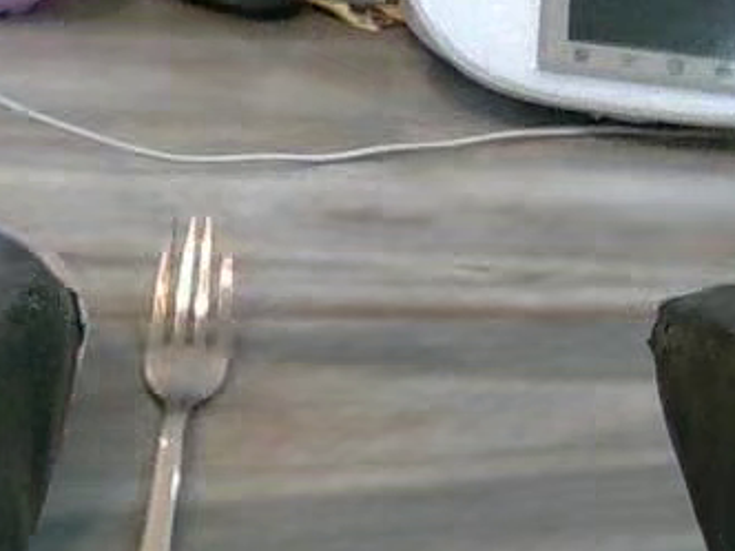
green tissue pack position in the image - no green tissue pack in this image
lens-to-spot at pixel (275,507) distance - 8.3 inches
the fork at (158,485) camera distance - 8.3 inches
3D dist the spot at pixel (330,366) to the spot at pixel (344,470) - 1.8 inches
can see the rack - nope
